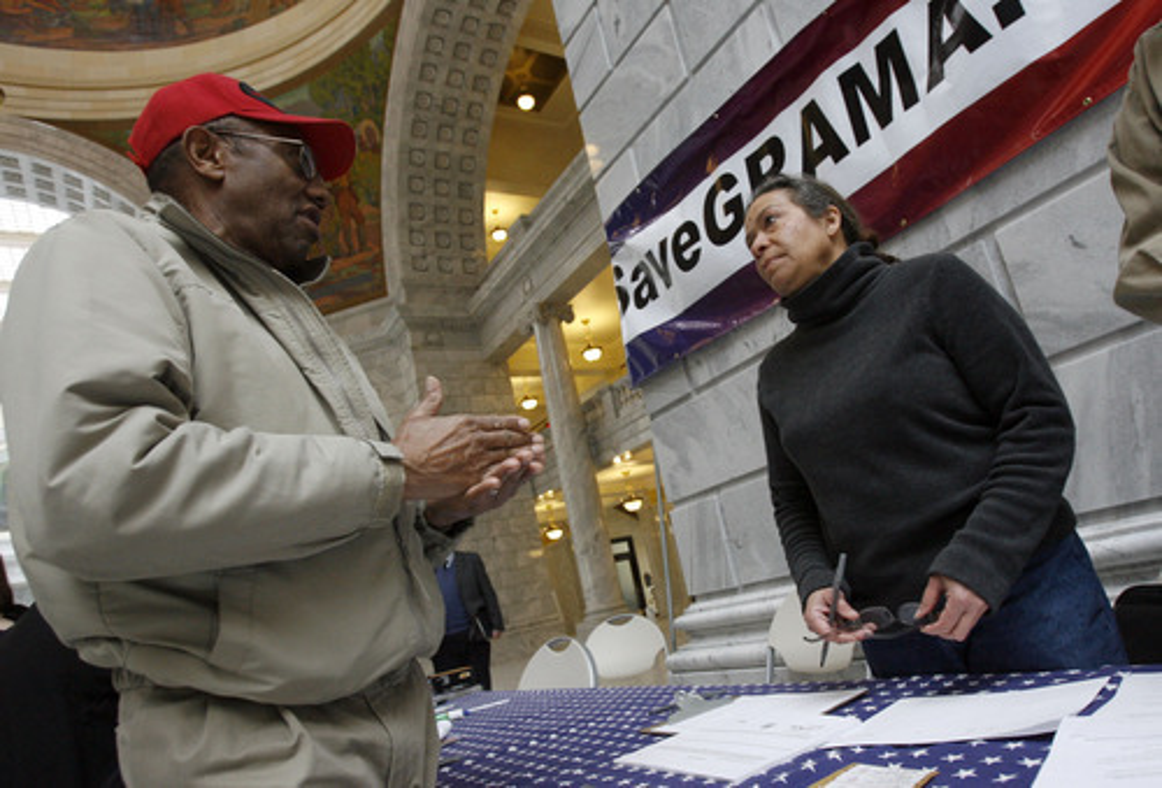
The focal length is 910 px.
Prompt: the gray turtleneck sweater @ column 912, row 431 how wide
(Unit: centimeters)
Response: 50.7 centimeters.

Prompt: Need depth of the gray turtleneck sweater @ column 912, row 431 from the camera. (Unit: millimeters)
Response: 1190 millimeters.

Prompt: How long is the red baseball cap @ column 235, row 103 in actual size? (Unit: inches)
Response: 9.5 inches.

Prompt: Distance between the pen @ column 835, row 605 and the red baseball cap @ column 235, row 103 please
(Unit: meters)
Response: 0.927 meters.

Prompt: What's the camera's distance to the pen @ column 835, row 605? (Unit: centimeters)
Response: 112.8 centimeters.

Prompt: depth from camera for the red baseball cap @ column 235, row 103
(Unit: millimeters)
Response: 1038 millimeters.

